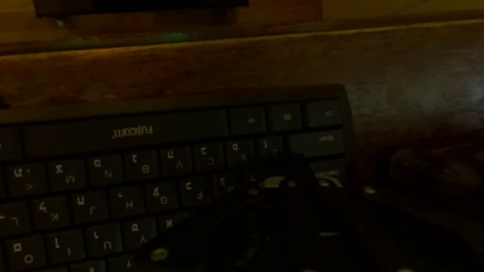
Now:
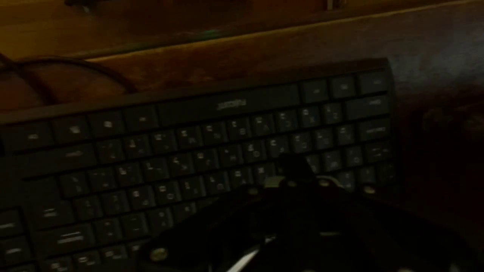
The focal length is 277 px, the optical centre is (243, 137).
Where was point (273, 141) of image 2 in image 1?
[188, 184]
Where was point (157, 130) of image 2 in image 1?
[19, 163]
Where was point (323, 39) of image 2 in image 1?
[266, 56]
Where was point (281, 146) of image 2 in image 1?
[199, 190]
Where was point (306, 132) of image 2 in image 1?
[235, 173]
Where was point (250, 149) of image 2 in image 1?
[155, 193]
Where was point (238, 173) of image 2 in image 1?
[136, 227]
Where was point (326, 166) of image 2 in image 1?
hidden
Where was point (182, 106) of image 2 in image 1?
[58, 131]
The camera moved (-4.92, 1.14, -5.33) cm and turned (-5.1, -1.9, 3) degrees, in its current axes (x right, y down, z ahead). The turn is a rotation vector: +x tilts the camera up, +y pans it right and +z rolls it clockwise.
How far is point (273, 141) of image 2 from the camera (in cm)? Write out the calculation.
In image 1: (188, 184)
Lens distortion: small
Corrected for the turn = (188, 184) rotated by (5.1, 1.9, -3) degrees = (200, 161)
Shift in x = 200 − 273 = -73 px
Pixels from centre = 200 − 243 = -43 px
Depth = (focal length × move right − pixels from centre × move ahead) ÷ shift = (277 × (-4.92) − (-43) × (-5.33)) ÷ (-73) = (-1362.84 − 229.19) ÷ (-73) = -1592.03 ÷ (-73) = 21.8 cm
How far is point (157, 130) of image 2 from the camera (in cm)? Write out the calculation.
In image 1: (19, 163)
Lens distortion: small
Corrected for the turn = (19, 163) rotated by (5.1, 1.9, -3) degrees = (36, 149)
Shift in x = 36 − 157 = -121 px
Pixels from centre = 36 − 243 = -207 px
Depth = (focal length × move right − pixels from centre × move ahead) ÷ shift = (277 × (-4.92) − (-207) × (-5.33)) ÷ (-121) = (-1362.84 − 1103.31) ÷ (-121) = -2466.15 ÷ (-121) = 20.4 cm
